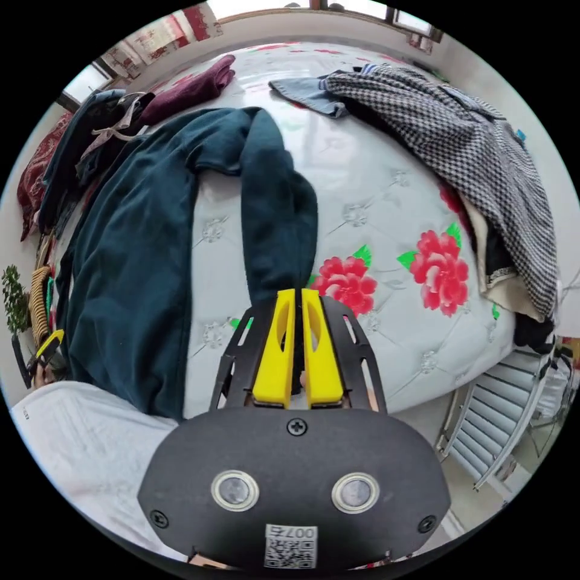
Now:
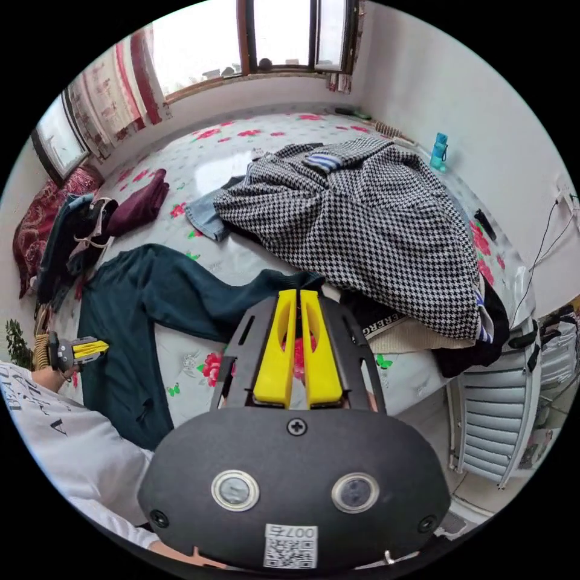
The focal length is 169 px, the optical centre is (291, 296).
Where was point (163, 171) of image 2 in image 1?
[231, 57]
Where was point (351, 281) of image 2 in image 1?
[497, 216]
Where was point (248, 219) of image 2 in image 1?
[392, 104]
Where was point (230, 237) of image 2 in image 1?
[349, 119]
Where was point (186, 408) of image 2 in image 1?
hidden
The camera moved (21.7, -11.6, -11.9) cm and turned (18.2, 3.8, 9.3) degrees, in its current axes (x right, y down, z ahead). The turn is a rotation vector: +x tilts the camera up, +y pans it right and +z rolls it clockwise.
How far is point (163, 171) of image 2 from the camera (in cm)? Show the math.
Same point in image 1: (231, 57)
Lens distortion: too large to triangulate
Depth ≈ 47.1 cm
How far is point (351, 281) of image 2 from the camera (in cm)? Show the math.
Same point in image 1: (497, 216)
Lens distortion: too large to triangulate
Depth ≈ 32.2 cm
